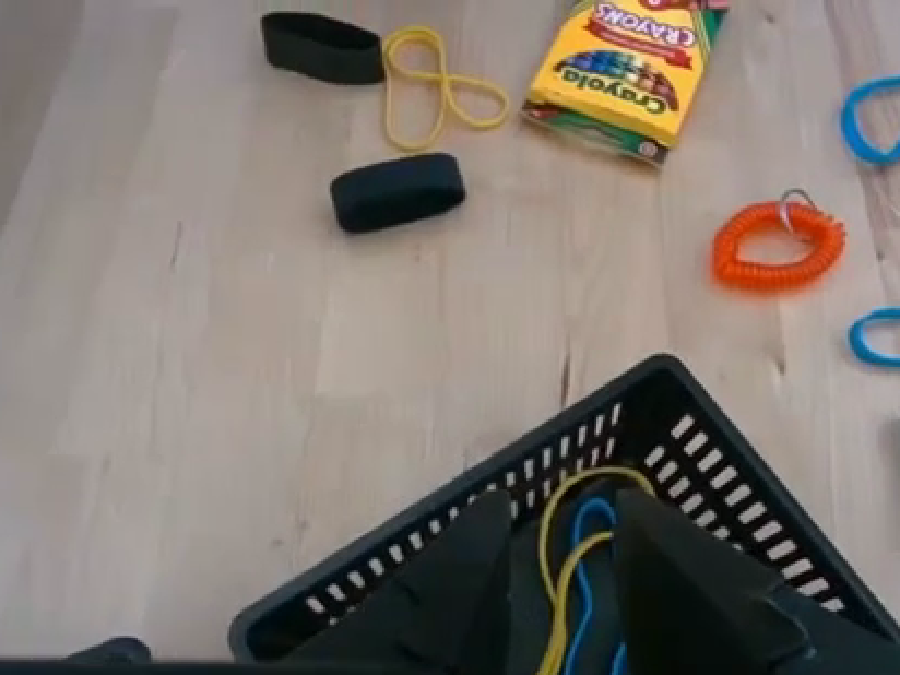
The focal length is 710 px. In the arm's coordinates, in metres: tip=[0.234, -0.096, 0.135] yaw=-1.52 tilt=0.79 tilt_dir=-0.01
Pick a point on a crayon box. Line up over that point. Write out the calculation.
Crayon box: at (614, 84)
Going straight down, the gripper lands at: (500, 638)
Offset right in the image ≈ 0.052 m
Offset up in the image ≈ 0.242 m
Image right, in the arm's axes = (cos(yaw), sin(yaw)) = (cos(-1.52), sin(-1.52)) = (0.051, -0.999)
Image up, in the arm's axes = (-sin(yaw), cos(yaw)) = (0.999, 0.051)
Move = offset right × image right + offset up × image up = 0.052 × (0.051, -0.999) + 0.242 × (0.999, 0.051) = (0.244, -0.040) m
Goal = tip + move = (0.234, -0.096) + (0.244, -0.040) = (0.478, -0.136) m
Length of the move = √(0.244² + (-0.040)²) = 0.247 m
Lined up before moving (within 0.02 m)? 0.247 ≥ 0.02, so no
